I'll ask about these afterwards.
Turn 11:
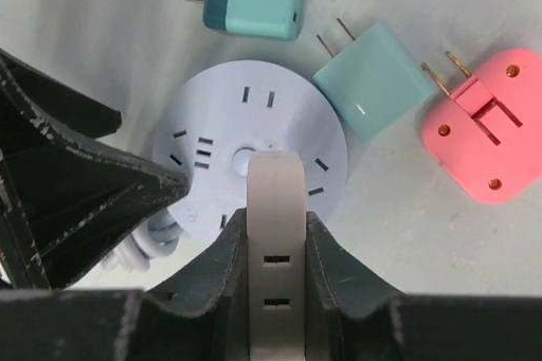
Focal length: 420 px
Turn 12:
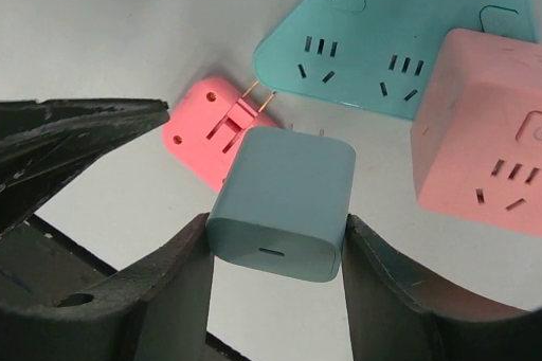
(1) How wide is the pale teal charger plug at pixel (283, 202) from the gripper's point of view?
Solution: 4.0 centimeters
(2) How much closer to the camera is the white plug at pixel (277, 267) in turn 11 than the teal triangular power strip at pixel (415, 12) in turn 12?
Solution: 6.9 centimeters
